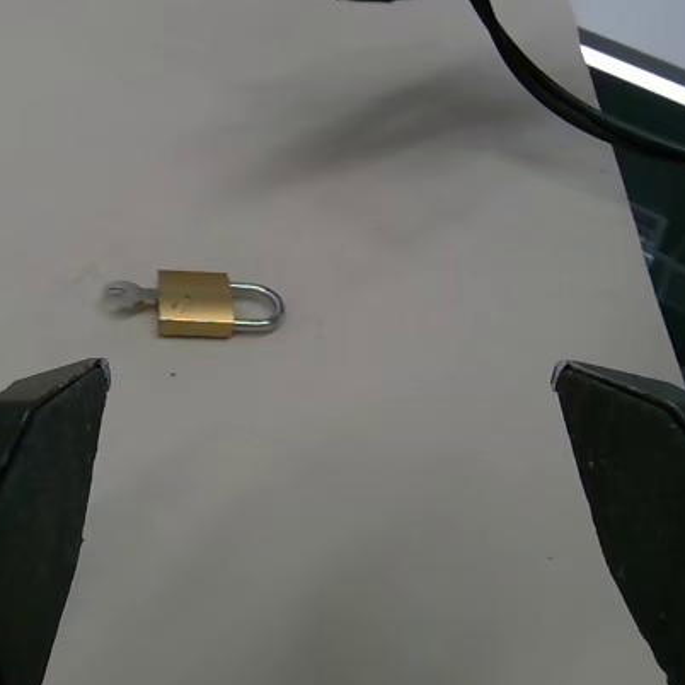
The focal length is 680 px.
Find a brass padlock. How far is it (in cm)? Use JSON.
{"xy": [195, 300], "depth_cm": 23.2}
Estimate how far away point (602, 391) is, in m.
0.09
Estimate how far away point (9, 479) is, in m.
0.07
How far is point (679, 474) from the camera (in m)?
0.07
